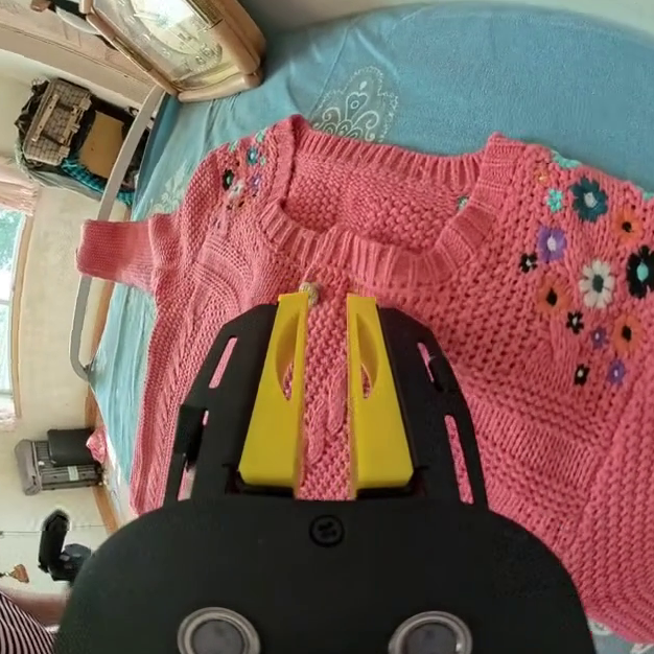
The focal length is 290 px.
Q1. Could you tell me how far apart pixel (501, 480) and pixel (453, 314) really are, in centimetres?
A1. Roughly 10.2 cm in a straight line.

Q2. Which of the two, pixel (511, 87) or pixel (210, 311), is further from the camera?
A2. That would be pixel (210, 311).

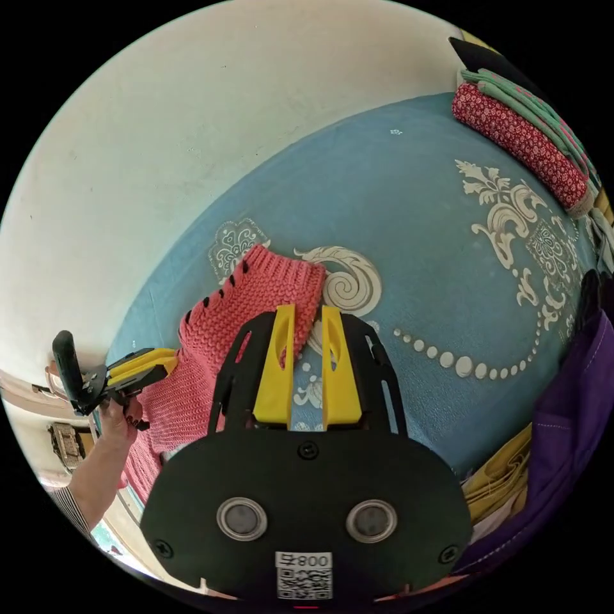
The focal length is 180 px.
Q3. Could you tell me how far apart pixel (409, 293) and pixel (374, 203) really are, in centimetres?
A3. Roughly 12.8 cm in a straight line.

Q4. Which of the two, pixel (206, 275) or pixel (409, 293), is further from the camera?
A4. That would be pixel (206, 275).

